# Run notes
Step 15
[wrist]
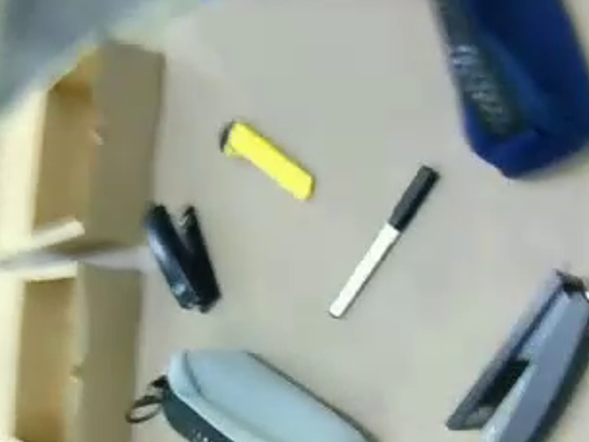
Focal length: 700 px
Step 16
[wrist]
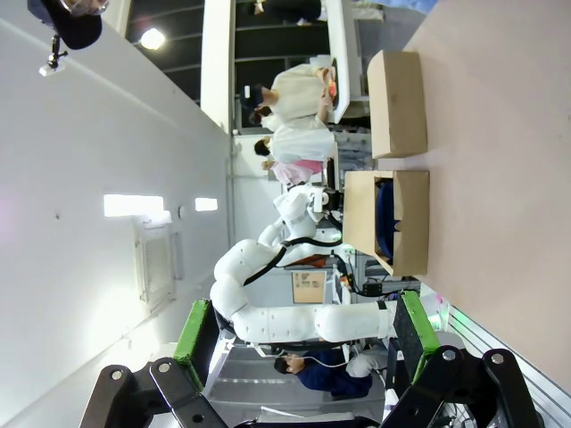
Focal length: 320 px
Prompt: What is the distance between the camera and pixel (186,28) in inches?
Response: 218.9 inches

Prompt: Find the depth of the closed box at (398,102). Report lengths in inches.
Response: 26.0 inches

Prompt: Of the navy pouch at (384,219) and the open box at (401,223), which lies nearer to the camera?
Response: The open box

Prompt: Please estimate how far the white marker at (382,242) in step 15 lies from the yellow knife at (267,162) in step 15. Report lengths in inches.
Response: 6.5 inches

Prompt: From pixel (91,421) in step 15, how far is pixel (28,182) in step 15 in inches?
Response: 14.0 inches

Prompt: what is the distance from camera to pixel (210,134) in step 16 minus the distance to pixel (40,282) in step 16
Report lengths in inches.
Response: 138.5 inches

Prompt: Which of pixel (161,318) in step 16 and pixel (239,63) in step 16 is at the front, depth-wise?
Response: Pixel (161,318) in step 16

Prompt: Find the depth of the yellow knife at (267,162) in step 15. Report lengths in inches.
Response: 25.5 inches

